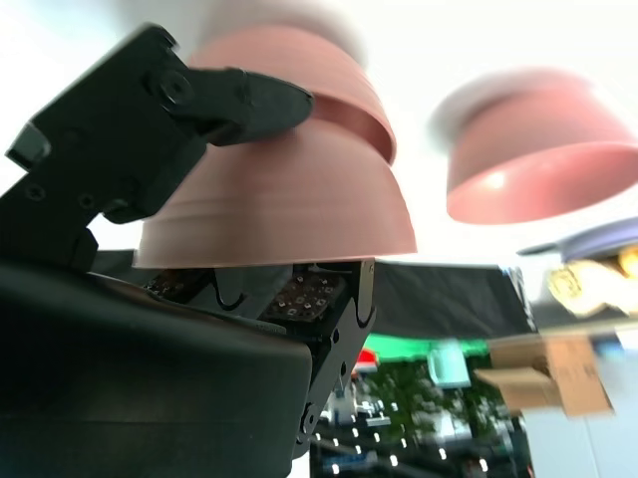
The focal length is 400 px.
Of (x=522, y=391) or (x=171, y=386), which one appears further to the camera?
(x=522, y=391)

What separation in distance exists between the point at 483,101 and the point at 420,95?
46mm

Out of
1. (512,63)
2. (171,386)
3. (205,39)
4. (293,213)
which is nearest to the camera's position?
(171,386)

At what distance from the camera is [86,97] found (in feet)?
0.214

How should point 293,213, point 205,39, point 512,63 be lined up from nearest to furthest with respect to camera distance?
point 293,213
point 205,39
point 512,63

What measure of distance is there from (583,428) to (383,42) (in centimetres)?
240.0

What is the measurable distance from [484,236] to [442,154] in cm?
25.0

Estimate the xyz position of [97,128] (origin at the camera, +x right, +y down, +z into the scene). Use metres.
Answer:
(-0.038, -0.019, 0.066)

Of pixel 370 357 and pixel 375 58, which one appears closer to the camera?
pixel 375 58

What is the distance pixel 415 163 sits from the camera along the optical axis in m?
0.334

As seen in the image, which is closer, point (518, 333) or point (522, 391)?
point (518, 333)

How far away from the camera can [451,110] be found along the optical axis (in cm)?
26.5

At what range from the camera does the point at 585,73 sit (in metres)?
0.240

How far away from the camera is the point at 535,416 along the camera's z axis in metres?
2.137

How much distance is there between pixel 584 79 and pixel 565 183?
0.068 meters

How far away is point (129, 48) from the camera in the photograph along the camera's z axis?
0.234 ft

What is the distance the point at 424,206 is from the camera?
1.390 feet

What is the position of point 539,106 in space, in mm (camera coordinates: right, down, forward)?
(127, -79, 227)

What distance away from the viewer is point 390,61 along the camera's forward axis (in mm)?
217

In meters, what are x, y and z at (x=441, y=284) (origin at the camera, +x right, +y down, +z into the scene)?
(0.262, 0.094, 0.864)

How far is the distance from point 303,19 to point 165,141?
0.464 ft

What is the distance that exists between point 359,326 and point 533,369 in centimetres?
186.8

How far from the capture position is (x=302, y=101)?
11.5 centimetres
